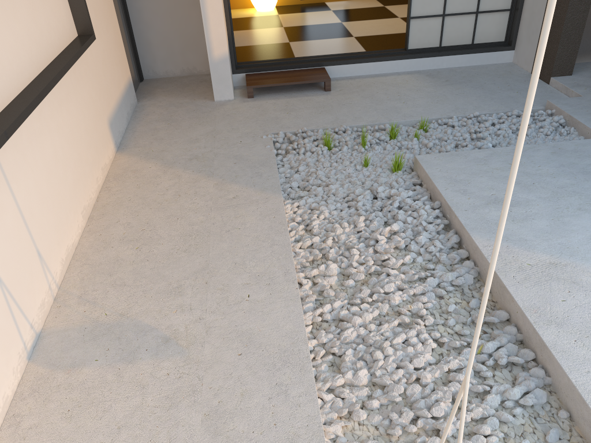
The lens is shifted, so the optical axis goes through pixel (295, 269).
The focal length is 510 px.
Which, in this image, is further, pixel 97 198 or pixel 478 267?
pixel 97 198

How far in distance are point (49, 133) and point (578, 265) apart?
2.45m

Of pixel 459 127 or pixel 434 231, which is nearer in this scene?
pixel 434 231

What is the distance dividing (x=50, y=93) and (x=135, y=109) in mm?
1782

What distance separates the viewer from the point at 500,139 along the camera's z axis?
11.1 ft

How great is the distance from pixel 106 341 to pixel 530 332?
64.5 inches

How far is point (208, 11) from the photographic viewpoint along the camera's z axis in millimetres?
3833

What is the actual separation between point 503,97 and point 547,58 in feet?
1.89

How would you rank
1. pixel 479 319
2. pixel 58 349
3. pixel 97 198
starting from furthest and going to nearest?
pixel 97 198 > pixel 58 349 > pixel 479 319

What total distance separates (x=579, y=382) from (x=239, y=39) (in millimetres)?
4868

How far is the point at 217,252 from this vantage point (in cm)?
248

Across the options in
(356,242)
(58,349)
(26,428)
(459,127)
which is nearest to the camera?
(26,428)

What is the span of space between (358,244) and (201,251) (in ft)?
2.53

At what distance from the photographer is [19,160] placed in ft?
6.78

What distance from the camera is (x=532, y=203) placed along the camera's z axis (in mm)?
2574

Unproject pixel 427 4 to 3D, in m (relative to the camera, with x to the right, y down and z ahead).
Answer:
(1.14, -2.29, 4.40)

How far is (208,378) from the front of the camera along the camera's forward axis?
1847 millimetres

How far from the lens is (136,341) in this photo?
2020 millimetres

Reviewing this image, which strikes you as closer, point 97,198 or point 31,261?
point 31,261

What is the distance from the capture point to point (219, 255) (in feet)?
8.08

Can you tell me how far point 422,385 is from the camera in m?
1.83

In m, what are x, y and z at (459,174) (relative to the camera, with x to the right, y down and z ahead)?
(0.92, -0.54, 2.87)

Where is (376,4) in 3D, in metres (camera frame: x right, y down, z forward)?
(1.03, -3.36, 6.46)
